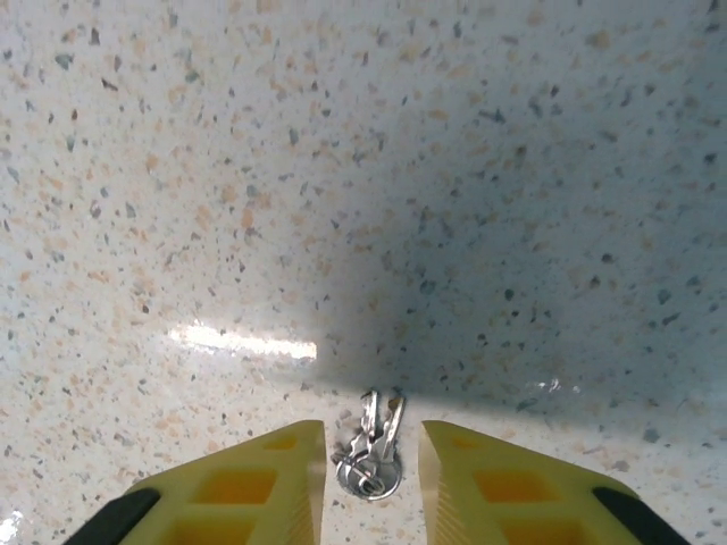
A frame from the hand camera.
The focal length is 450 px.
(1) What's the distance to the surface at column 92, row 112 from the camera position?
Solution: 10.4 cm or so.
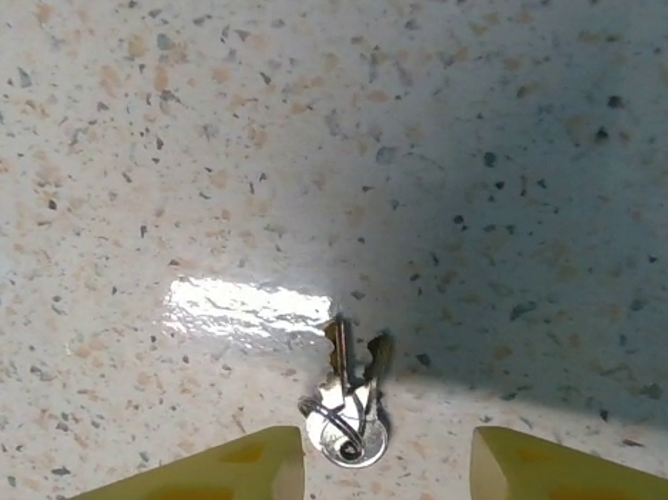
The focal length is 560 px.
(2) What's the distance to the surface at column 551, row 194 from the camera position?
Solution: 9.1 cm or so.
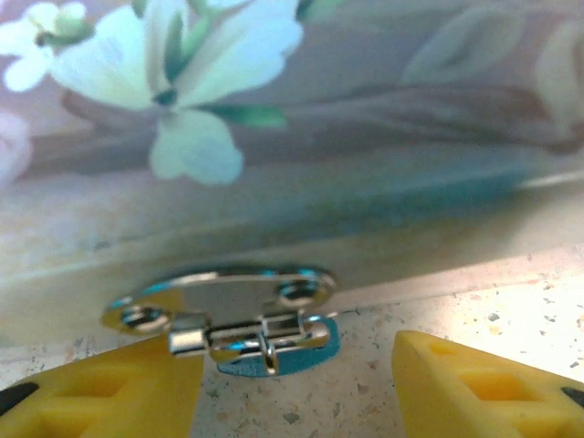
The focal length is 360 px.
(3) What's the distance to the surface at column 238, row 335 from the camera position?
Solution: 7.1 cm or so.
